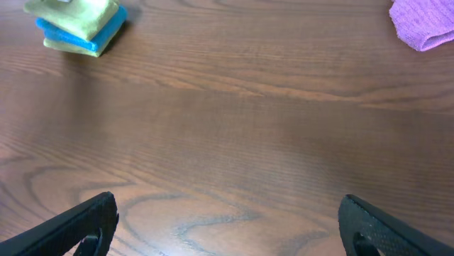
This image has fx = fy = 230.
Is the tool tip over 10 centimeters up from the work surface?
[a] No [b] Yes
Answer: b
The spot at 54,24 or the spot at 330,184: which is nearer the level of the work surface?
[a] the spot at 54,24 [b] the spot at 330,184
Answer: b
